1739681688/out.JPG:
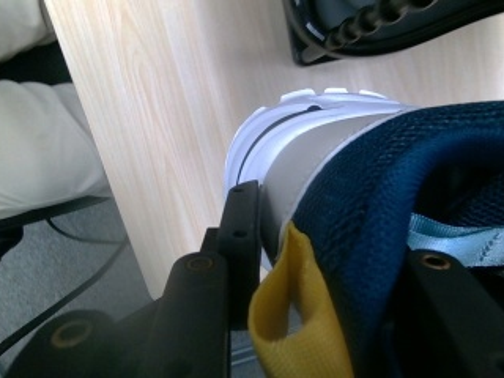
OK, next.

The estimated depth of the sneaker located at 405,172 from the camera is 0.074 metres.
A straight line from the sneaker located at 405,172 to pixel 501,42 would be 0.428 metres long.
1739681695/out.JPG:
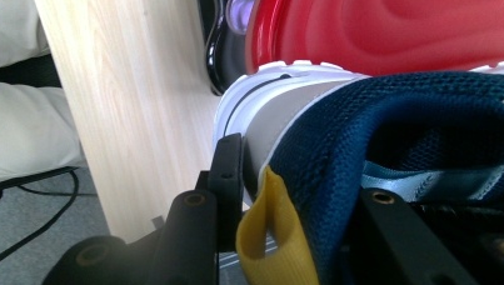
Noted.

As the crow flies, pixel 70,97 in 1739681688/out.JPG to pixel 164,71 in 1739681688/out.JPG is 0.196 metres.
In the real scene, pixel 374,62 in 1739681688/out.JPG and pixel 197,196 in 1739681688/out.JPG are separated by 0.252 metres, point to point.
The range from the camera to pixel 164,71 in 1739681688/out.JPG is 0.369 metres.
